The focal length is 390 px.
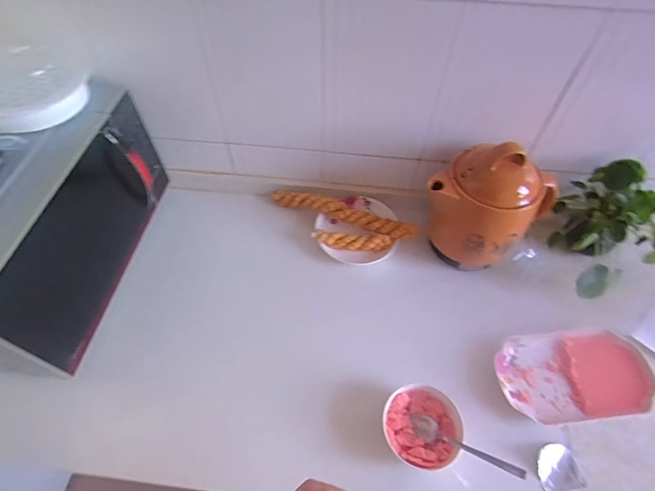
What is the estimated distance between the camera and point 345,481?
2.312ft

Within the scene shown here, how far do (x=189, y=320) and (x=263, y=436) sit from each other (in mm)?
261

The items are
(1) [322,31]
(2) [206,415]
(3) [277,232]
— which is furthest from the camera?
(3) [277,232]

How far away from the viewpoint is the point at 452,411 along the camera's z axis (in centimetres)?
60.7

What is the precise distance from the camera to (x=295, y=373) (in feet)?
2.555

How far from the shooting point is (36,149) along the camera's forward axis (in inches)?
22.99

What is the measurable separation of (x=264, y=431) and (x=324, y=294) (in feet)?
0.930

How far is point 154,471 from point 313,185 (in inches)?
24.32

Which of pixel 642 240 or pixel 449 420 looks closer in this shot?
pixel 449 420

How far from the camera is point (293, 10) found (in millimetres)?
584

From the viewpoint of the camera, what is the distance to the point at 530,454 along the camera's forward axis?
61.6 centimetres

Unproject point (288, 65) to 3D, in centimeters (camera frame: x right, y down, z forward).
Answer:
(-6.5, -30.5, 66.2)

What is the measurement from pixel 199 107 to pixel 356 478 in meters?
0.748

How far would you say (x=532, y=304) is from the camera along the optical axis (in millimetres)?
866

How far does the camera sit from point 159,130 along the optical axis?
776 mm

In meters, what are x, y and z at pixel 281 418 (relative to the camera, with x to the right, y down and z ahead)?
(-0.089, 0.331, 0.749)

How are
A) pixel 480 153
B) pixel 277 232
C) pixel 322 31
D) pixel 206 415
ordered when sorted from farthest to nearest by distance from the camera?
pixel 277 232, pixel 206 415, pixel 480 153, pixel 322 31

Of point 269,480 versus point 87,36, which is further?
point 269,480

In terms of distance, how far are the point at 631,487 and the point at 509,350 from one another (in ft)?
0.813

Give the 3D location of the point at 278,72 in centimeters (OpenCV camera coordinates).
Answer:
(-8.5, -30.1, 67.7)

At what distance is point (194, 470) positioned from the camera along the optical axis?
0.680 metres

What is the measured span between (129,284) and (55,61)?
391 millimetres
